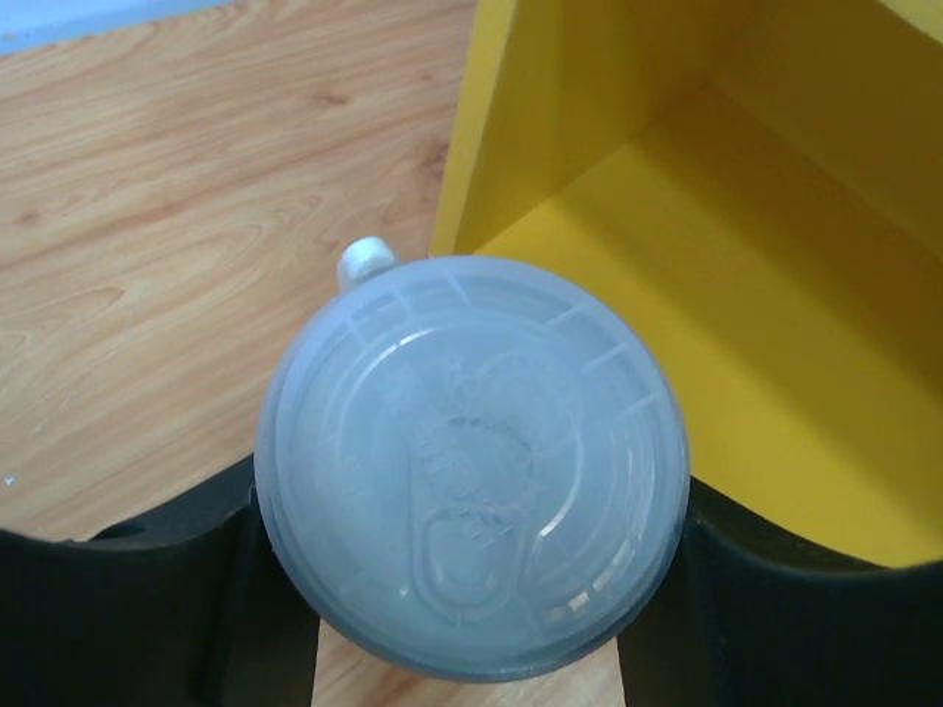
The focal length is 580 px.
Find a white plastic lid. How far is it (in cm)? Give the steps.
Position in the image: (473, 477)
Edges: (261, 424), (682, 512)
Size in pixels = sqrt((682 - 261)^2 + (512 - 424)^2) = 430 px
True size ≈ 6.8 cm
Distance = focal length * true size / size in pixels = 580 * 6.8 / 430 = 9.2 cm
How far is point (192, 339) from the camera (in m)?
0.231
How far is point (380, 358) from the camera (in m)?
0.096
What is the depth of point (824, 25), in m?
0.292
